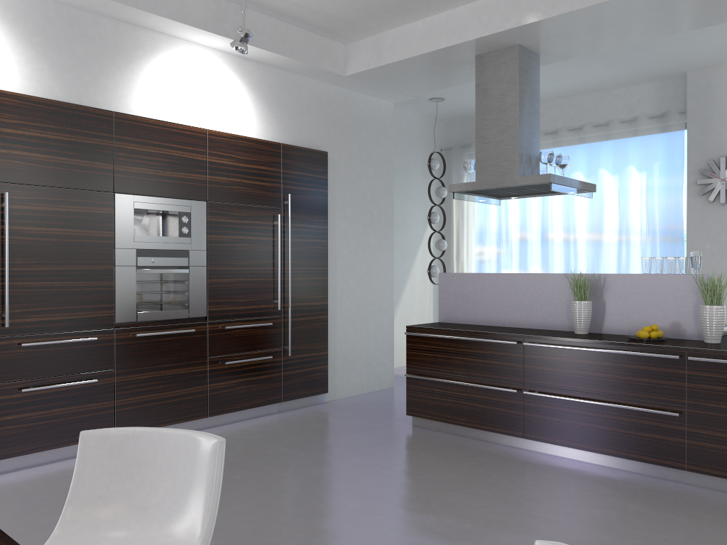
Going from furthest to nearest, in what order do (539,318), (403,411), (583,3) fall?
(403,411), (539,318), (583,3)

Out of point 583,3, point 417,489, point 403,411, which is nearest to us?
point 417,489

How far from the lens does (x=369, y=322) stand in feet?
22.3

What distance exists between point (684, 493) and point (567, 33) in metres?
3.45

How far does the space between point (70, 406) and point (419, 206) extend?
5624mm

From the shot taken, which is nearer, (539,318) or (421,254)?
(539,318)

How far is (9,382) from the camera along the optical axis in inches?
162

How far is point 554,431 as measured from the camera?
14.6ft

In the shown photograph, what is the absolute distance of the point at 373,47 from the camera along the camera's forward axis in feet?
19.1

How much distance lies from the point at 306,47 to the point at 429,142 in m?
3.64

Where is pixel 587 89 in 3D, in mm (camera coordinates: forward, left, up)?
(7588, -2700, 2212)

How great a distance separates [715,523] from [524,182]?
9.31 ft

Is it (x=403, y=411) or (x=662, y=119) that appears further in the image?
(x=662, y=119)

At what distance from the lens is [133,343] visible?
15.6 ft

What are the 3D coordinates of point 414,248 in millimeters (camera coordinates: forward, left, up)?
(8785, -708, 332)

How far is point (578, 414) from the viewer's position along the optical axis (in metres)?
4.33

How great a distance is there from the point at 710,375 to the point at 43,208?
4.40 m

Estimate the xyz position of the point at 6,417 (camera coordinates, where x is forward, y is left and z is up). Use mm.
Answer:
(4097, 2326, -945)

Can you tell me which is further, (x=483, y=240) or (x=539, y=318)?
(x=483, y=240)

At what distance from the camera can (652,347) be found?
3998mm

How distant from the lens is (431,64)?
573cm

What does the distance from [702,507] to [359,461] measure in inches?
82.8

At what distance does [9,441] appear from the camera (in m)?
4.12
